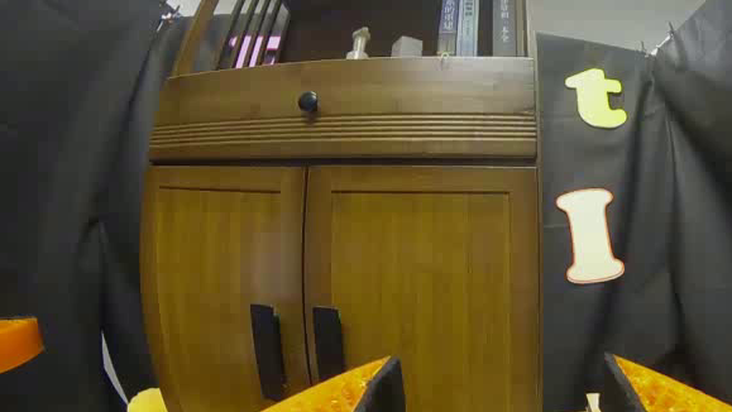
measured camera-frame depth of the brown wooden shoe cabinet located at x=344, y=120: 0.488 meters.
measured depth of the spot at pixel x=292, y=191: 0.494 meters.
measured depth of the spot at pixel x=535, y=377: 0.396 meters.
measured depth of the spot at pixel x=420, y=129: 0.465 meters.
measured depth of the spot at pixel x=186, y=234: 0.522 meters.
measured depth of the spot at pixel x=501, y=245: 0.422 meters.
